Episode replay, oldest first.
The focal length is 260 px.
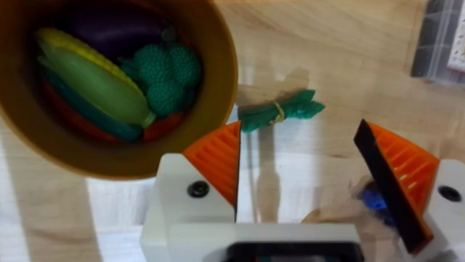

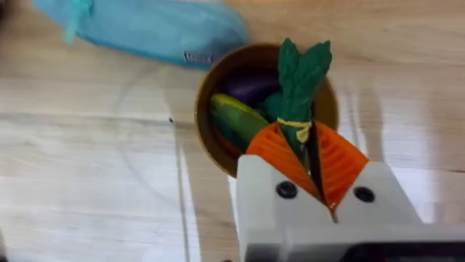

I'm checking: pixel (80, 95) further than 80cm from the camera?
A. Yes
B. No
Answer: B. No
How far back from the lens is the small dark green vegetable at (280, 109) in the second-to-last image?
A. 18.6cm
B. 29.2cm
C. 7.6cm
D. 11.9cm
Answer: B. 29.2cm
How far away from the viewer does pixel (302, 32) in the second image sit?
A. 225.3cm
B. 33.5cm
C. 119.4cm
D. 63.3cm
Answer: B. 33.5cm
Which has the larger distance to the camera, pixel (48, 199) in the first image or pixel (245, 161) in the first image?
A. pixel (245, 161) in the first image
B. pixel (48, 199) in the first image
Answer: A. pixel (245, 161) in the first image
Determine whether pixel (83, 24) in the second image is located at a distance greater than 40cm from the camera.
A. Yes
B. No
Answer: B. No
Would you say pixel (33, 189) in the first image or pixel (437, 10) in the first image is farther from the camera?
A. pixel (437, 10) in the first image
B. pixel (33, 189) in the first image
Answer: A. pixel (437, 10) in the first image
